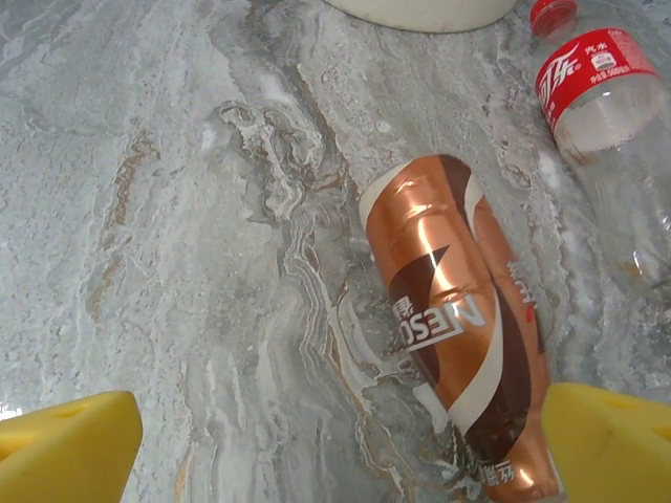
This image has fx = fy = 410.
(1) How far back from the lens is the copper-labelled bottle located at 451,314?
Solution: 152 mm.
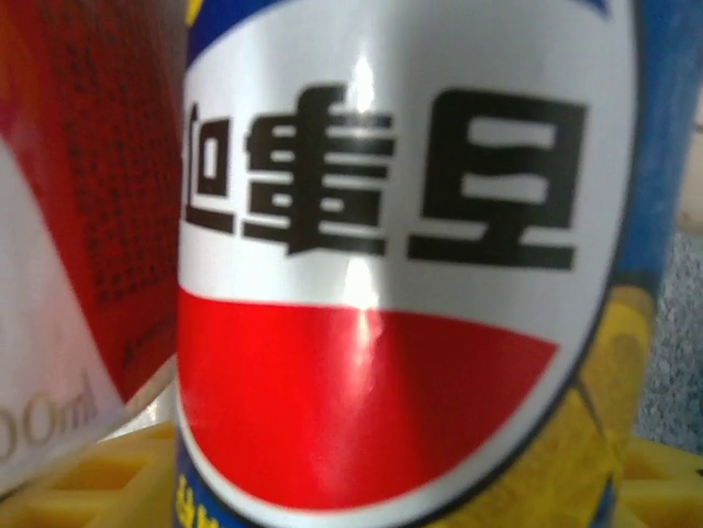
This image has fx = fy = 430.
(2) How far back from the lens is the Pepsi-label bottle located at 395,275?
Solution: 39 mm.
